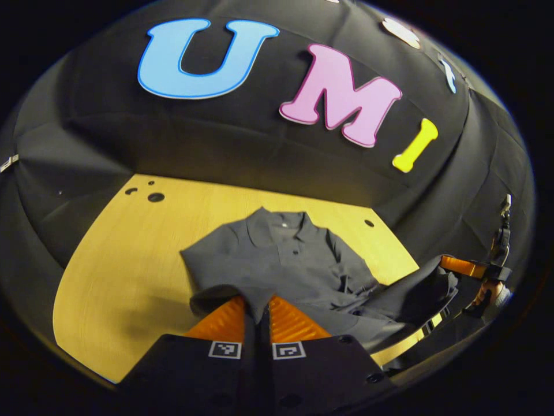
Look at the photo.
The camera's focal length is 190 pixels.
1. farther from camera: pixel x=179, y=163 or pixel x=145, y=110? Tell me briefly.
As for pixel x=179, y=163 and pixel x=145, y=110, the farther away is pixel x=179, y=163.
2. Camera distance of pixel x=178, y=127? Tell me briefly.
In this image, the depth of pixel x=178, y=127 is roughly 0.410m.
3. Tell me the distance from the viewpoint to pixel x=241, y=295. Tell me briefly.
From the lens, pixel x=241, y=295 is about 0.124m away.
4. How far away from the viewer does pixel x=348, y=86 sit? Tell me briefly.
In camera coordinates, pixel x=348, y=86 has a depth of 0.392m.
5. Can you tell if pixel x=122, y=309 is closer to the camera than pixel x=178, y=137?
yes
